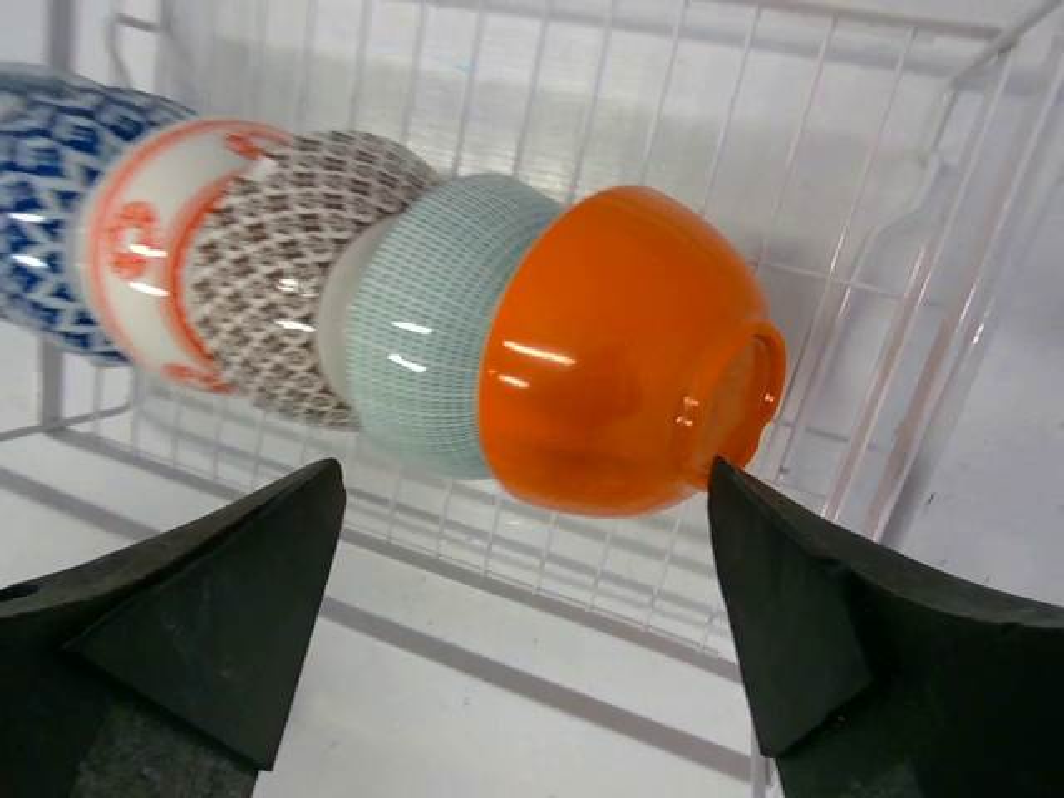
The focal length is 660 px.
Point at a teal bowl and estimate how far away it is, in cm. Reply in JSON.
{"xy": [441, 270], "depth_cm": 19.3}
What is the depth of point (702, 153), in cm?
28.9
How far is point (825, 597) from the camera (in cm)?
8.6
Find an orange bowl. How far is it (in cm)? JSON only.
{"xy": [634, 366], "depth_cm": 17.9}
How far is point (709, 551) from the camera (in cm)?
32.6
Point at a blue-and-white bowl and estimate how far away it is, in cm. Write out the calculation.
Position in the image: (68, 125)
Endpoints: (30, 328), (97, 84)
Size in pixels = √((97 − 30)² + (328 − 84)²) = 253 px
Physical size ≈ 9.8 cm
Distance = focal length × physical size / size in pixels = 660 × 9.8 / 253 = 25.6 cm
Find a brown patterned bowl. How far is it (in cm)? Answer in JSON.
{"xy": [286, 220], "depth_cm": 20.5}
